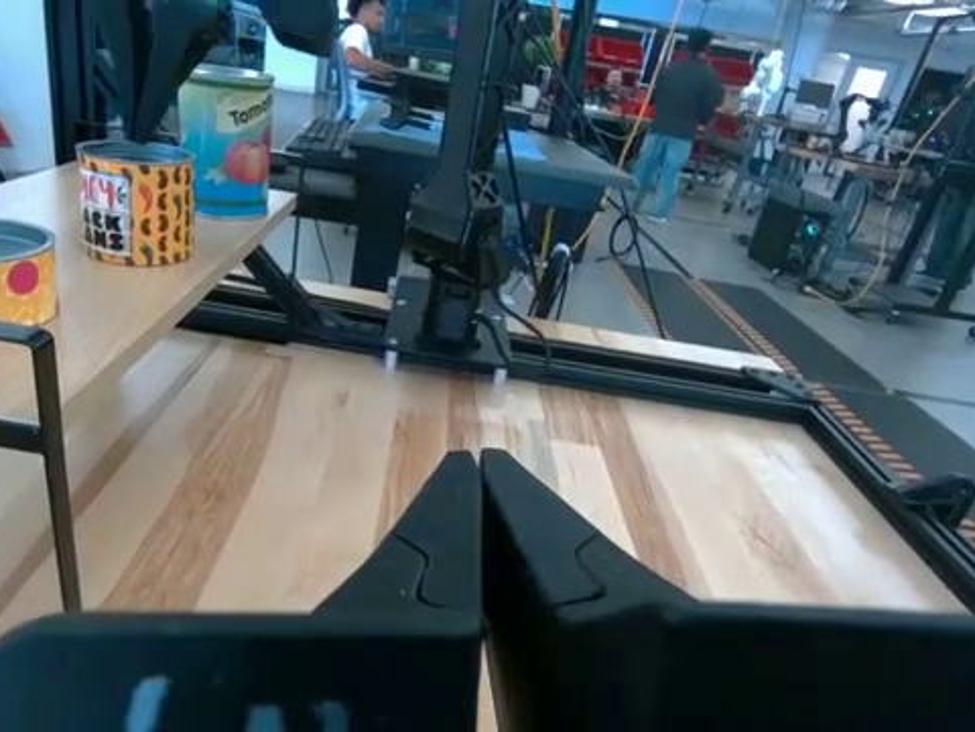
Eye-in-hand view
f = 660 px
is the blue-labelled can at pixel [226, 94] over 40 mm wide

Yes.

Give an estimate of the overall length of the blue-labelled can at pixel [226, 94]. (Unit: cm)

9.8 cm.

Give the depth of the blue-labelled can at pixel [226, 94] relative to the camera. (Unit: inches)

17.1 in.

